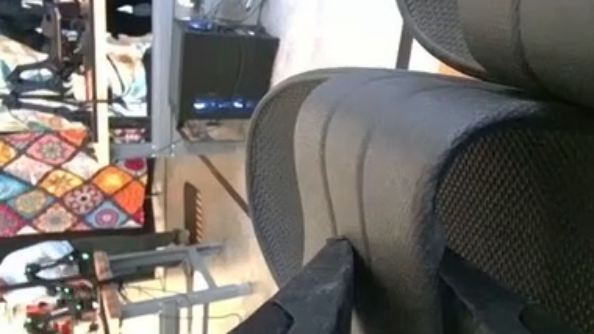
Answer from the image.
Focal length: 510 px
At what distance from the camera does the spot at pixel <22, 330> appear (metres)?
I'd estimate 3.811 metres.

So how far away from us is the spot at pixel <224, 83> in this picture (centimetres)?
About 274.6 centimetres from the camera.

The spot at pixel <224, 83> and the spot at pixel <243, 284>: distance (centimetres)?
143.5 centimetres or so.

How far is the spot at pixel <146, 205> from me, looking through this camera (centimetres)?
Around 539.7 centimetres.

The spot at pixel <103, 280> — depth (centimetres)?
Looks like 354.9 centimetres.

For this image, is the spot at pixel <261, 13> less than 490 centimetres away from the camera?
yep

